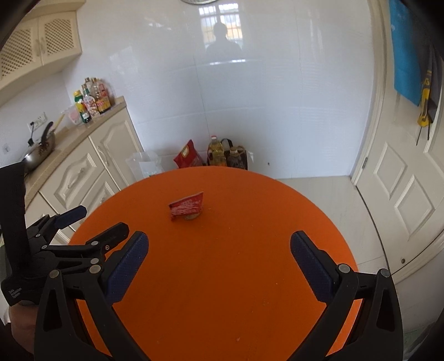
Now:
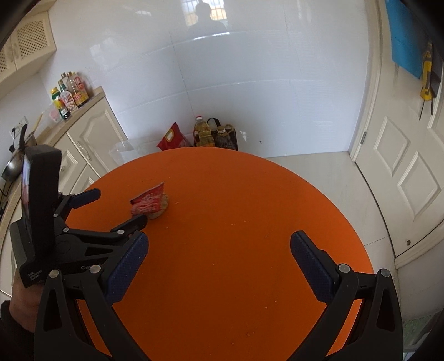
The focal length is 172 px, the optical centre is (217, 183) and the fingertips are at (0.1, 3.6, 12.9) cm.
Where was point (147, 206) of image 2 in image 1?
[187, 209]
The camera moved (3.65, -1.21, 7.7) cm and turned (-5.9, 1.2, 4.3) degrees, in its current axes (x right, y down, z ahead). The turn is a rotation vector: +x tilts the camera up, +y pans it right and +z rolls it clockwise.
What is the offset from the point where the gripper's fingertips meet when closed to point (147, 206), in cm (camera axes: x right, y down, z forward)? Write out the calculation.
Match in image 1: (187, 209)
Lens distortion: too large to triangulate
Estimated depth ≈ 21.1 cm
Right of the camera ≈ -9.1 cm
Down from the camera ≈ 3.0 cm
From the fingertips = (right, down, depth) − fingertips = (-9.1, 3.0, 21.1) − (0.1, 3.6, 12.9) = (-9.2, -0.6, 8.2) cm
Would closing now pinch that exact spot? no
